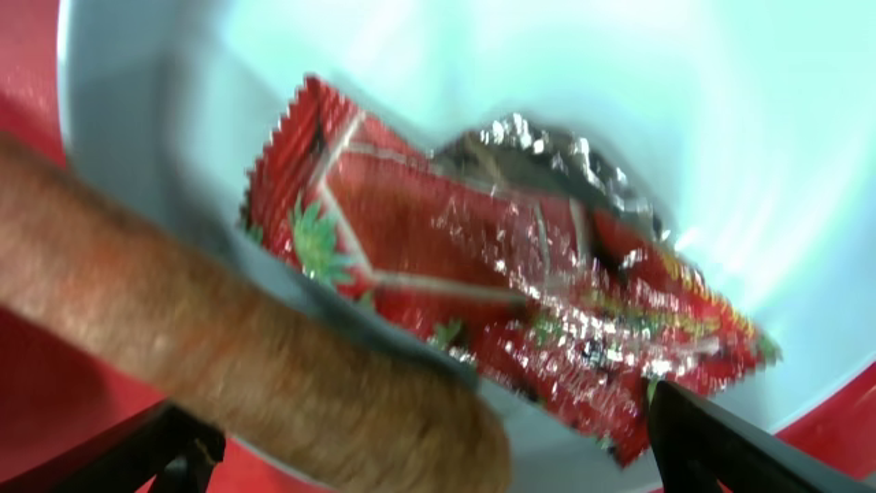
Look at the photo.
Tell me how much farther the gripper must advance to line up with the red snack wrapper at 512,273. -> 0.7 inches
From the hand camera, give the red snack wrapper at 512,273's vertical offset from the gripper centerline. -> up 0.9 inches
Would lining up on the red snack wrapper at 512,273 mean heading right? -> yes
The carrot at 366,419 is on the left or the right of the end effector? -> left
